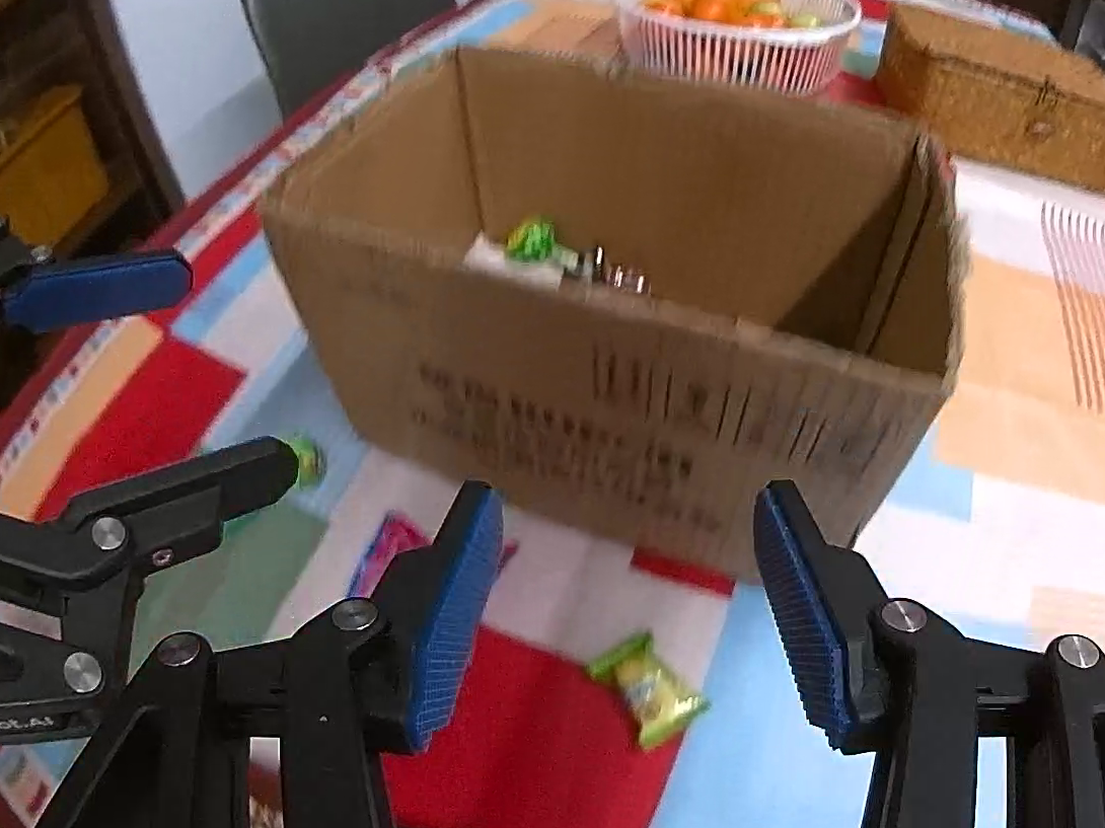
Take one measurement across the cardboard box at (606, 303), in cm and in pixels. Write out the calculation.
Physical span ≈ 19.5 cm
Opposite edges: (567, 522), (647, 77)
Span in the image = √((647 - 567)² + (522 - 77)²) = 452 px
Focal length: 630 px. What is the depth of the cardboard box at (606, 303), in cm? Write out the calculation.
Depth = focal length · physical span / span in the image = 630 · 19.5 / 452 = 27.2 cm
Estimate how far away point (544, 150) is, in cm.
30.4
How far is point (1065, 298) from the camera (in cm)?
37.1
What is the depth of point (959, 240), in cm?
17.2
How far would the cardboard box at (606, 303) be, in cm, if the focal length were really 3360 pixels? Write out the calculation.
Depth = focal length · physical span / span in the image = 3360 · 19.5 / 452 = 145.0 cm
